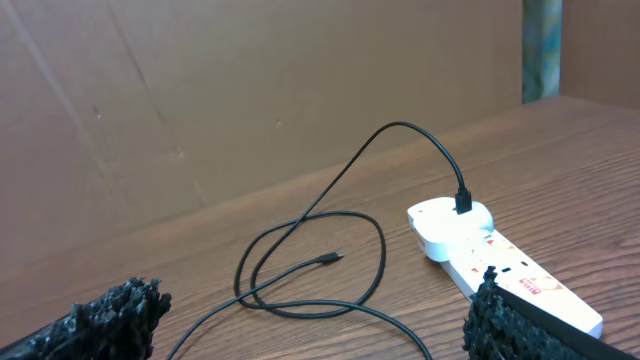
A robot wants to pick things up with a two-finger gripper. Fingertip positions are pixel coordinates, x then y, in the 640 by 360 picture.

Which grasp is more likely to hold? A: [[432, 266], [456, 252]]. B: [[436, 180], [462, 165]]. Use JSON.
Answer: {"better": "B", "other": "finger_hits_object"}

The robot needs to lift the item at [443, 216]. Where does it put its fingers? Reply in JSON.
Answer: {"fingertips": [[446, 185], [469, 173]]}

